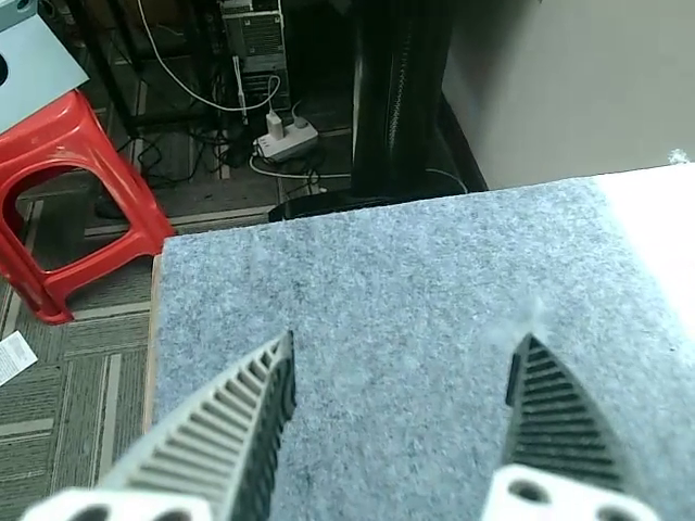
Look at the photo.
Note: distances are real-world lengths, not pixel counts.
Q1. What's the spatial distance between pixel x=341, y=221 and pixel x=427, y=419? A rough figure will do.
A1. Around 15 centimeters, point to point.

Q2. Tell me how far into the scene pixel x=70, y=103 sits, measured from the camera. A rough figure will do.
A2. 99 centimeters from the camera.

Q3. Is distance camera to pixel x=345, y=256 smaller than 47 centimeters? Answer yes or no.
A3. yes

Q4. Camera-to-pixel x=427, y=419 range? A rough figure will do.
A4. That's 29 centimeters.

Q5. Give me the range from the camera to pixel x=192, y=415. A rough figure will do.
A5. 9 centimeters, roughly.

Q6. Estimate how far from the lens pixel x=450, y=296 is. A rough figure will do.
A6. Its depth is about 34 centimeters.

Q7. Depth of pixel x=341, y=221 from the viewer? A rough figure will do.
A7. It's about 36 centimeters away.

